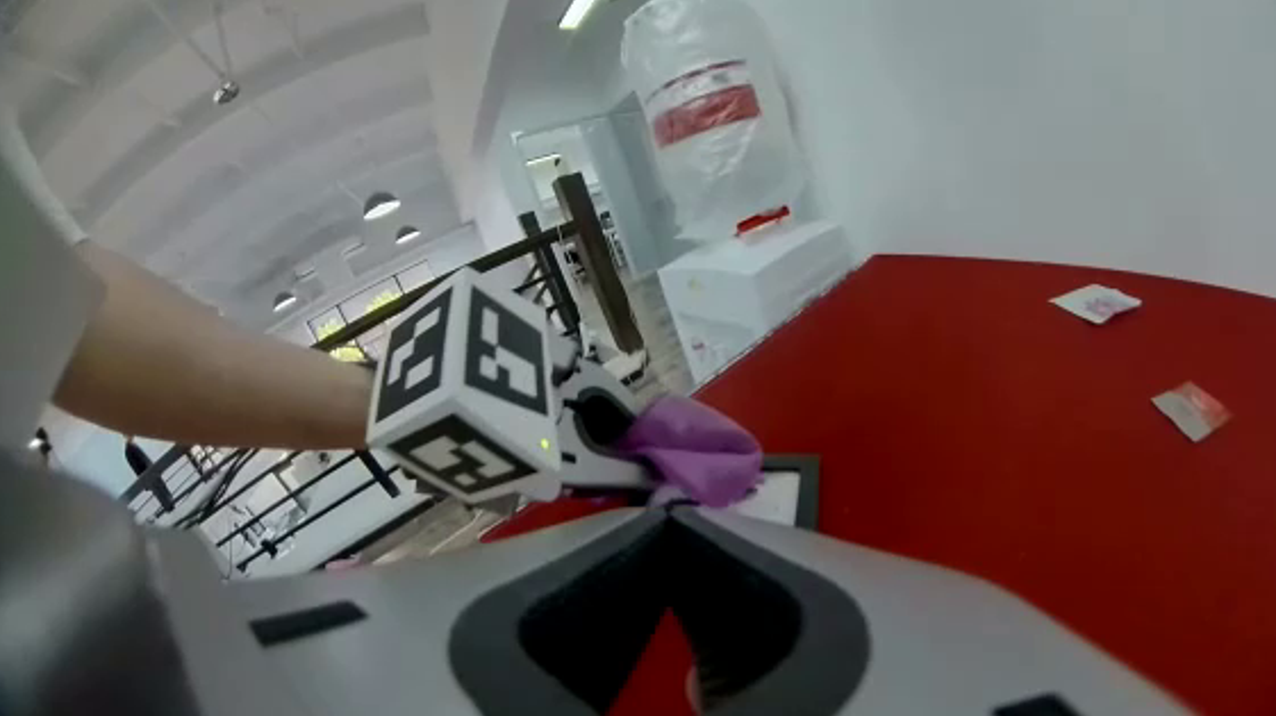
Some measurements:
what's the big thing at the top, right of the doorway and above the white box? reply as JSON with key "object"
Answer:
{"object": "large clear plastic bag with a red and white band"}
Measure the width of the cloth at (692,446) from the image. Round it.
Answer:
6 cm.
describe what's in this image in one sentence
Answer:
A tilted wrist-level view of a red tabletop with two small packets on it, where another gripper with a marker-covered cube is at a purple cloth, with an arm reaching in from the left and a bright white room with black railings behind.
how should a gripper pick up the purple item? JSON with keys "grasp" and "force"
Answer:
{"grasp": "pinch a raised fold of the fabric between the fingertips, staying clear of the other gripper already at it", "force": "light but firm enough that the fabric doesn't slip"}
